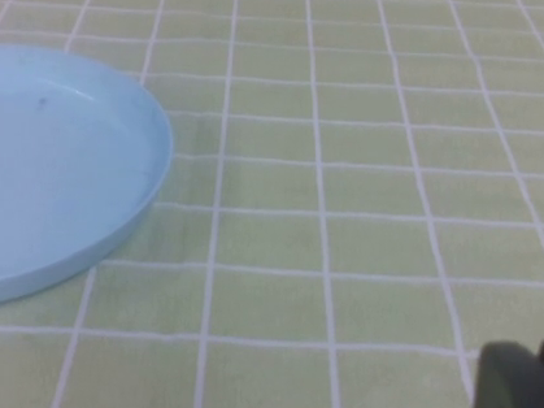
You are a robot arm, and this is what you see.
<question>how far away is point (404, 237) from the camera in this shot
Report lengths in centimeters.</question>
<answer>Its depth is about 36.3 centimeters.</answer>
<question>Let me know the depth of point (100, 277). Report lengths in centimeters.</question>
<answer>Looks like 33.0 centimeters.</answer>
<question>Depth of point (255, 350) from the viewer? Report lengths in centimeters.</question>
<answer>It's about 30.3 centimeters away.</answer>
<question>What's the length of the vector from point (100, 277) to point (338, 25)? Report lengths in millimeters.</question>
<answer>Roughly 278 millimeters in a straight line.</answer>
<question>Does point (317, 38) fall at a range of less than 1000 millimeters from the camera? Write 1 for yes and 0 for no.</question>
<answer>1</answer>
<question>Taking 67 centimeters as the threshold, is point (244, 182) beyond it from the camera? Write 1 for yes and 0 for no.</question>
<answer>0</answer>
